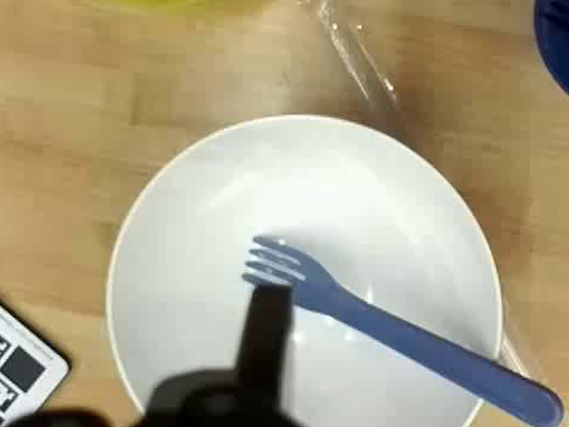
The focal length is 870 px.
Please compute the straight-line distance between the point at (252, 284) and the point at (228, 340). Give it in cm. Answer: 3.1 centimetres
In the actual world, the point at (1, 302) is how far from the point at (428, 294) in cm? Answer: 23.8 centimetres
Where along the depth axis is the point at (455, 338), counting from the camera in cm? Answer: 39.6 centimetres
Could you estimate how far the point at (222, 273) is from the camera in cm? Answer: 44.6 centimetres
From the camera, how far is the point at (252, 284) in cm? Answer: 44.6 centimetres
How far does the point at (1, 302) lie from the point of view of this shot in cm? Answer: 49.5 centimetres
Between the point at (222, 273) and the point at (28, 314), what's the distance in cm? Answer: 12.0 centimetres
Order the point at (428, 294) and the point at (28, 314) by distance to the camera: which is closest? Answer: the point at (428, 294)
